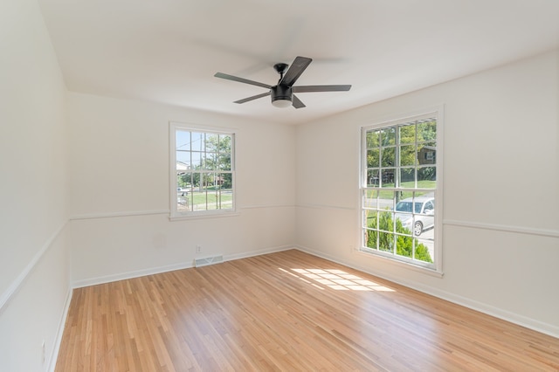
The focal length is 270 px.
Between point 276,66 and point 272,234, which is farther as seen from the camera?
point 272,234

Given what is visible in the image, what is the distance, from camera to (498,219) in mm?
2844

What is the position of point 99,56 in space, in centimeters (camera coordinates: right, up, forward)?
(-173, 124, 254)

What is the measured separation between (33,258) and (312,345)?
2163mm

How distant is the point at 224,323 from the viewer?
272cm

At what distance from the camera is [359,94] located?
365 cm

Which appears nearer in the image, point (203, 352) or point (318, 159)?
point (203, 352)

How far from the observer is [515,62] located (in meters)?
2.71

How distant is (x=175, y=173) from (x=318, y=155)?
262 cm

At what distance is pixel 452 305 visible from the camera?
3.10 meters

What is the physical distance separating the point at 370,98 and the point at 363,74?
0.89 meters

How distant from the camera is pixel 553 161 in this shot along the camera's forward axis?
8.24 ft

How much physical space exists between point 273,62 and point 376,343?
282 centimetres

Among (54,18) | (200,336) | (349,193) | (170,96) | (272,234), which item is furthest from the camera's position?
(272,234)

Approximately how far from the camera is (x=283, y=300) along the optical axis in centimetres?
322

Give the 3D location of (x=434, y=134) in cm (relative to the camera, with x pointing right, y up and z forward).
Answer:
(198, 65, 340)

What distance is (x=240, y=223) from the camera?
16.6 ft

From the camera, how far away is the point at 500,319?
2779 millimetres

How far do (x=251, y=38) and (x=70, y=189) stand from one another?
3.17m

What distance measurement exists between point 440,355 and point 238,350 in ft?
5.55

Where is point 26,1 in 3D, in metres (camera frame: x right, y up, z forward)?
(-1.46, 1.07, 1.54)

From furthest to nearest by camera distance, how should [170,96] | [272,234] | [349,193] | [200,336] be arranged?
[272,234] > [349,193] > [170,96] > [200,336]

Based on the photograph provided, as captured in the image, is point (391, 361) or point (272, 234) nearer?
point (391, 361)
